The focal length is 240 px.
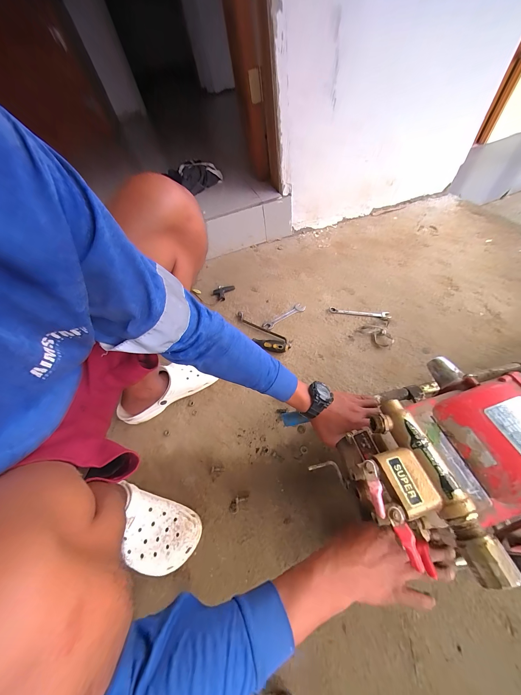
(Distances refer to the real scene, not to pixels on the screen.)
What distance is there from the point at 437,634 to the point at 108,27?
10.521 feet

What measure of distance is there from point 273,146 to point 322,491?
98.6 centimetres

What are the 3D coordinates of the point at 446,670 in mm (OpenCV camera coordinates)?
(279, 483, 357)

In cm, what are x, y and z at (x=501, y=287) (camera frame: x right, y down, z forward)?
(80.1, -20.1, 79.1)

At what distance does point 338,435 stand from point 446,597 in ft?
0.987

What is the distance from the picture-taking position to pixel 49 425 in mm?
242

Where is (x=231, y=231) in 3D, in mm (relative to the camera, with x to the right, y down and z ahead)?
(-122, -479, 986)

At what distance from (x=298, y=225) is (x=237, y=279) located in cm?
37.6

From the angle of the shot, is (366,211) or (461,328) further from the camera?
(366,211)

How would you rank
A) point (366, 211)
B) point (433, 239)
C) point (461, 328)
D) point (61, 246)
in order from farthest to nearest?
point (366, 211)
point (433, 239)
point (461, 328)
point (61, 246)

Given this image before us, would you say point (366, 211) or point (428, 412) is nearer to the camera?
point (428, 412)

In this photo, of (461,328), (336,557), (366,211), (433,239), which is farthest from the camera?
(366,211)

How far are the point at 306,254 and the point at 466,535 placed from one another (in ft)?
2.921

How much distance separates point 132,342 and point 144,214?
16.1 cm

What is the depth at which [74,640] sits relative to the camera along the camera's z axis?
115 mm

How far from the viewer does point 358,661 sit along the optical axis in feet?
1.201

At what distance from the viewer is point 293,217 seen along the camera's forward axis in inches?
39.69

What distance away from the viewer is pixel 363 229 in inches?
41.14

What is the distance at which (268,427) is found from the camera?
1.897ft

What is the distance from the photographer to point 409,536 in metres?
0.213

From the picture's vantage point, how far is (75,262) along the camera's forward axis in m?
0.201

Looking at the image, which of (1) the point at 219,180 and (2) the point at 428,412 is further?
(1) the point at 219,180

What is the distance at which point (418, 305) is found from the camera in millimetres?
766
